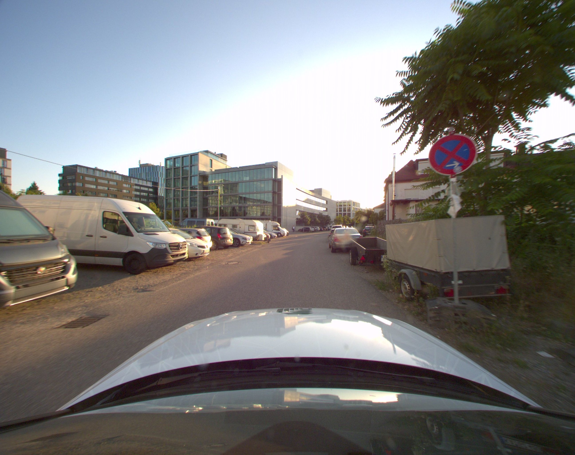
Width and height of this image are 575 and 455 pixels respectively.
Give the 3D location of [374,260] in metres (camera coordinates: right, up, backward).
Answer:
(2.71, -1.10, -7.03)

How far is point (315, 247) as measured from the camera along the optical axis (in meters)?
16.8

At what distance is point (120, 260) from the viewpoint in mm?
7203

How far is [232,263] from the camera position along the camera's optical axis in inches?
377

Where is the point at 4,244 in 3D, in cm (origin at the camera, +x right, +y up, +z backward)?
(-521, -32, -390)

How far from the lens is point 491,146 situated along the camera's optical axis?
3.78 metres

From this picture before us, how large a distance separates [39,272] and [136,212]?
408cm

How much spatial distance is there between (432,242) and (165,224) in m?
9.34

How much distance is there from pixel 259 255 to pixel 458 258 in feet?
32.7

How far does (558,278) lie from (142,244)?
34.3 feet

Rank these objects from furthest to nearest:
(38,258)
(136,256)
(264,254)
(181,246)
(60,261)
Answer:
(264,254), (181,246), (136,256), (60,261), (38,258)

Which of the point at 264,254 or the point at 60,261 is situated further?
the point at 264,254

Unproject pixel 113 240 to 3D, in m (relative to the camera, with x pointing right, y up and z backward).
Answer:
(-5.95, -0.47, -7.19)

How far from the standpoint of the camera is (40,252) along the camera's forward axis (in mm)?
4307

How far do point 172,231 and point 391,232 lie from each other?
26.4 ft

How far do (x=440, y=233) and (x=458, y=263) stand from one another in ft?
1.92

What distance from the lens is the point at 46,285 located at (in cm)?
414

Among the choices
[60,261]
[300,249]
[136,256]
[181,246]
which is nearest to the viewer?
[60,261]

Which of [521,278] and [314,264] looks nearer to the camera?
[521,278]

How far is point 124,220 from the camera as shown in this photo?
726 cm

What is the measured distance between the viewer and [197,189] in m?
69.2

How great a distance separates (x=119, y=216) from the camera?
7133 mm
